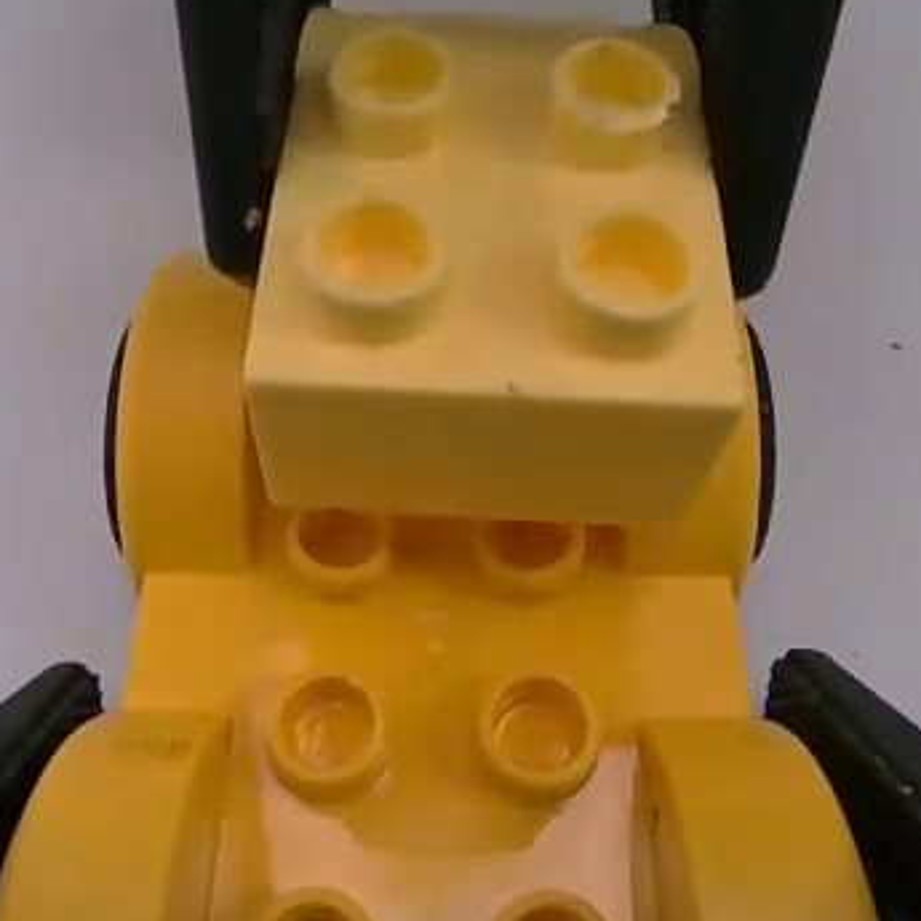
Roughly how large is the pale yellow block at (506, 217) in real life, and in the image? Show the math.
True size ~ 3.9 cm
Endpoints: (491, 516), (517, 20)
Size in the image = sqrt((517 - 491)**2 + (516 - 20)**2) = 497 px
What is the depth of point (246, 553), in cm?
9.1
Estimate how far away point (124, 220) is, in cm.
14.5
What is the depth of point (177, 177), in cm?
15.0
